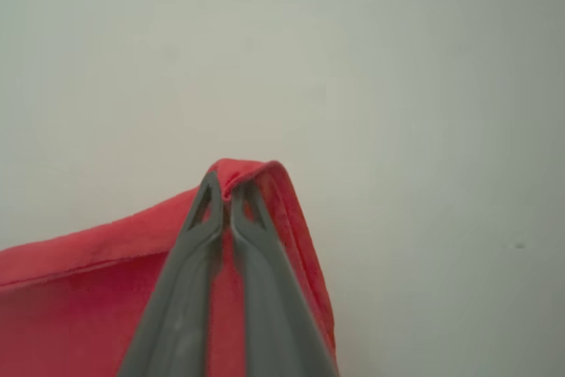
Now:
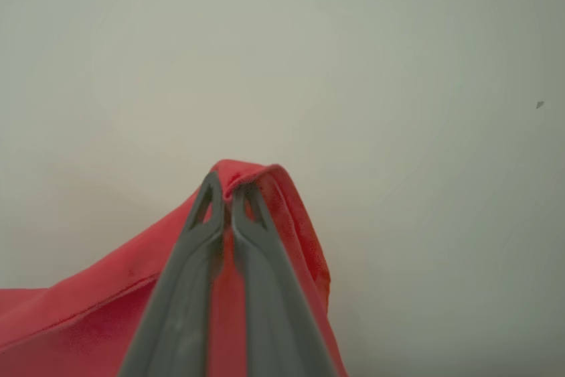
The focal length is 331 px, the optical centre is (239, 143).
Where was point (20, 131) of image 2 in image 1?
[61, 218]
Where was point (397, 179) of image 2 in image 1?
[398, 291]
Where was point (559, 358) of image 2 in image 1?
out of view
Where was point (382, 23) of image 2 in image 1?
[385, 155]
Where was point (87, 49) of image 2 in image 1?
[130, 156]
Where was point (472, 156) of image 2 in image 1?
[466, 275]
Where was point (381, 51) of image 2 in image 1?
[383, 179]
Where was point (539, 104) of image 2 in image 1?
[526, 232]
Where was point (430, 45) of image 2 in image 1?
[427, 177]
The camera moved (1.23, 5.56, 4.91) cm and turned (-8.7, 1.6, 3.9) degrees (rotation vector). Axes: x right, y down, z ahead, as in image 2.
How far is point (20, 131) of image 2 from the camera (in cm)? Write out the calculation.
In image 1: (61, 218)
Lens distortion: small
With the camera's turn undone = (61, 218) rotated by (8.7, -1.6, -3.9) degrees = (57, 179)
Shift in y = 179 - 131 = 48 px
Pixels from centre = 179 - 143 = 36 px
Depth = (focal length * move down - pixels from centre * move ahead) / shift = (331 * 5.56 - 36 * 4.91) / 48 = (1840.36 - 176.76) / 48 = 1663.6 / 48 = 34.7 cm
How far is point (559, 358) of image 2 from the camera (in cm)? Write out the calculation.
In image 1: out of view, so can't triangulate
Depth ≈ 36.0 cm
